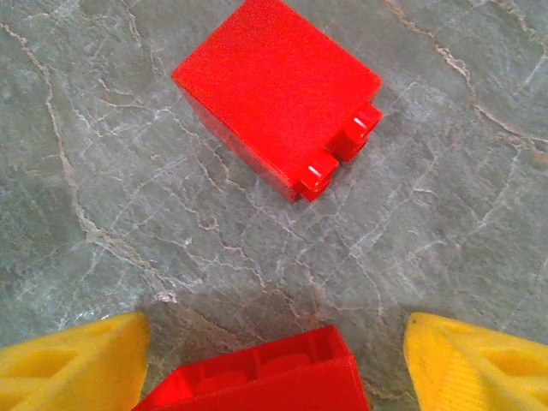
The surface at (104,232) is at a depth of 10 cm.
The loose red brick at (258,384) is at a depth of 6 cm.
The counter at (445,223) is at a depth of 10 cm.
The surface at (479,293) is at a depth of 10 cm.
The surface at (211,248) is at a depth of 10 cm.
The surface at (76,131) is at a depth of 11 cm.
